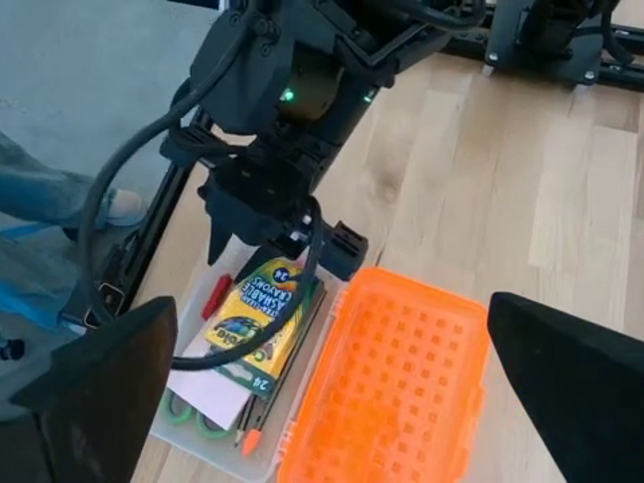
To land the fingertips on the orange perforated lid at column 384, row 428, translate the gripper 0.069 m right, 0.242 m down and 0.214 m forward.
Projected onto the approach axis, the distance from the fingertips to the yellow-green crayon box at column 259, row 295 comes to 0.264 m.
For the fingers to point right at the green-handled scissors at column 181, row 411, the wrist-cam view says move down.
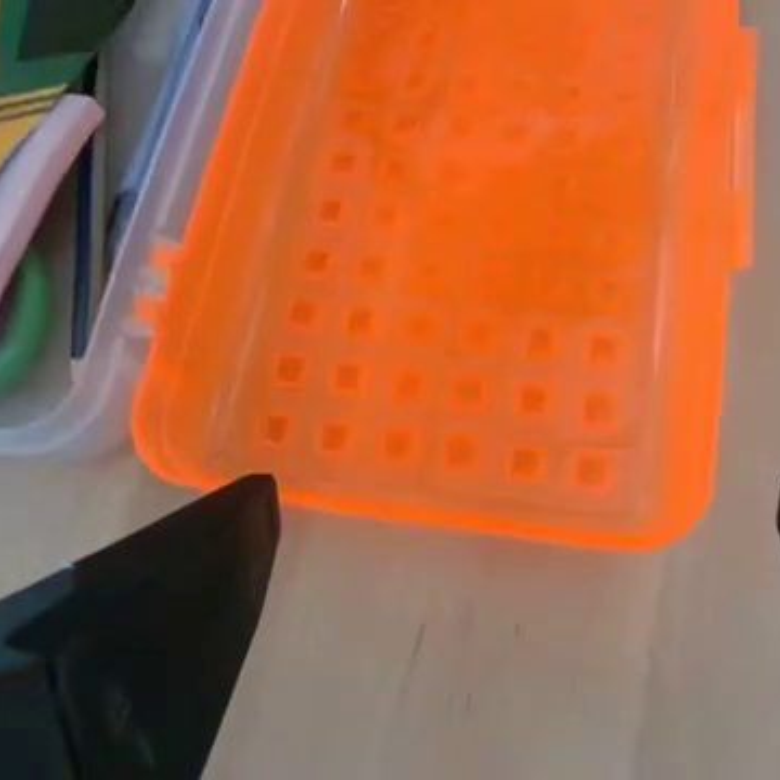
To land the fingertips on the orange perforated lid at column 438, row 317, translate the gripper 0.022 m left, 0.004 m up and 0.102 m forward.
